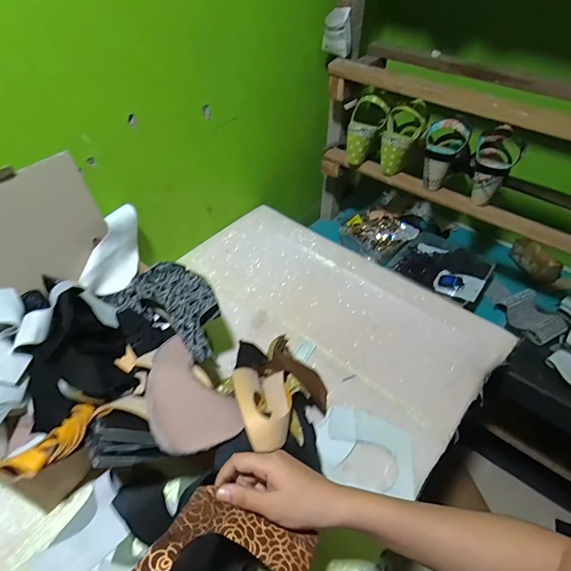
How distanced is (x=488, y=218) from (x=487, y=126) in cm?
17.3

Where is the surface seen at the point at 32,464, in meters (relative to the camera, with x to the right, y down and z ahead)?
(-0.275, 0.195, 0.429)

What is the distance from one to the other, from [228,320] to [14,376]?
0.342 meters

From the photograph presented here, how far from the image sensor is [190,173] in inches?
29.60

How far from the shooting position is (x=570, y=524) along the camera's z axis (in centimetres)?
112.3

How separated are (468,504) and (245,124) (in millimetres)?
1380

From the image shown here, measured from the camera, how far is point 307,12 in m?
0.768

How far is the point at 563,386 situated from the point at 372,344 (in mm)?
402

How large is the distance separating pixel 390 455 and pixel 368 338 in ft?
0.625

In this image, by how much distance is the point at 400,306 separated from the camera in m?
0.723

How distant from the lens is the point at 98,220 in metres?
0.608

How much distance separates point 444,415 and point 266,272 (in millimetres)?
418

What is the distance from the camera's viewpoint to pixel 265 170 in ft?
3.029

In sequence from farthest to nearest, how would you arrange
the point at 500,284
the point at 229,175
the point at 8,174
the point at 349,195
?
the point at 349,195 > the point at 500,284 > the point at 229,175 > the point at 8,174

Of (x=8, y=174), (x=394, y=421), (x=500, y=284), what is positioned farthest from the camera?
(x=500, y=284)

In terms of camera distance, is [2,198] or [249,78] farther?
[249,78]

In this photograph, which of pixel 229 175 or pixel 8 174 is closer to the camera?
pixel 8 174

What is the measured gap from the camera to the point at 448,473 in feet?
4.507

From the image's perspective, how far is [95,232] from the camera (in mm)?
613

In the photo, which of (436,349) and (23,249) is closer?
(23,249)

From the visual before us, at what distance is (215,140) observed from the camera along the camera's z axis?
0.774m

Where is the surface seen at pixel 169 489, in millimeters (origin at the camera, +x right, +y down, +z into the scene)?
(-156, 274, 530)

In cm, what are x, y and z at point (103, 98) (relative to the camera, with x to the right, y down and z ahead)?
(-25.6, -26.3, 55.3)
